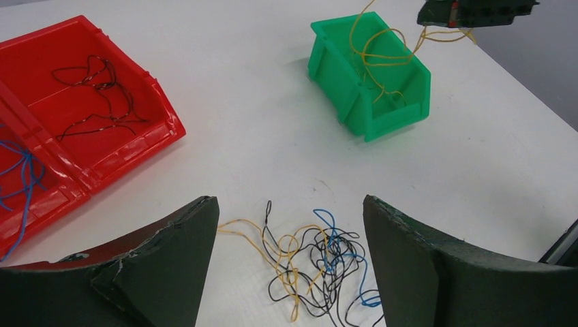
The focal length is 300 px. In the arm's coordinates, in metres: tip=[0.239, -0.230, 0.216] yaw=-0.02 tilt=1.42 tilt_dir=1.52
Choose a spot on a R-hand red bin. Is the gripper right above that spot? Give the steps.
R-hand red bin: pixel (45, 103)
Spot straight below the gripper: (258, 276)
Gap right in the picture ≈ -0.274 m
Gap up in the picture ≈ 0.188 m
Picture right, in the arm's axes = (cos(yaw), sin(yaw)) = (cos(-0.02), sin(-0.02)) = (1.000, -0.020)
Picture up, in the arm's axes = (-sin(yaw), cos(yaw)) = (0.020, 1.000)
Move = gap right · picture right + gap up · picture up = -0.274 · (1.000, -0.020) + 0.188 · (0.020, 1.000) = (-0.270, 0.193) m
Goal = tip + move = (0.239, -0.230) + (-0.270, 0.193) = (-0.031, -0.037) m
Length of the move = √((-0.270)² + 0.193²) = 0.332 m
Lined up (within 0.02 m)? 0.332 ≥ 0.02, so no
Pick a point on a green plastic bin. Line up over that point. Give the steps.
Green plastic bin: pixel (370, 118)
Spot straight below the gripper: (258, 276)
Gap right in the picture ≈ 0.130 m
Gap up in the picture ≈ 0.190 m
Picture right, in the arm's axes = (cos(yaw), sin(yaw)) = (cos(-0.02), sin(-0.02)) = (1.000, -0.020)
Picture up, in the arm's axes = (-sin(yaw), cos(yaw)) = (0.020, 1.000)
Move = gap right · picture right + gap up · picture up = 0.130 · (1.000, -0.020) + 0.190 · (0.020, 1.000) = (0.134, 0.187) m
Goal = tip + move = (0.239, -0.230) + (0.134, 0.187) = (0.373, -0.043) m
Length of the move = √(0.134² + 0.187²) = 0.230 m
Lined up before moving (within 0.02 m)? 0.230 ≥ 0.02, so no
